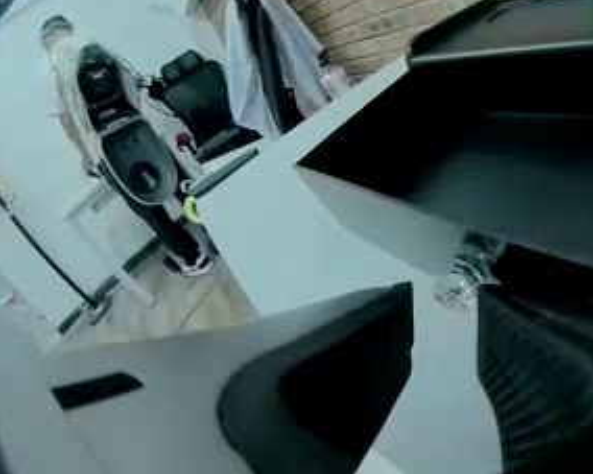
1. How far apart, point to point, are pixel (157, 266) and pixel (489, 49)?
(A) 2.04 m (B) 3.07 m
B
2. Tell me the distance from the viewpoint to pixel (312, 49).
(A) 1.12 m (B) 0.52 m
A
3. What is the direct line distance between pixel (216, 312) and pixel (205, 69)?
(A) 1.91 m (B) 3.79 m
A
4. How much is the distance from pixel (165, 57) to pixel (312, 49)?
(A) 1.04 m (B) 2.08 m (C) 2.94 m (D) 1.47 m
B
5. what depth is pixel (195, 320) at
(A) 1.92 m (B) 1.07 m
A
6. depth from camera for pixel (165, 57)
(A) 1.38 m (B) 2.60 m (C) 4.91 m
B
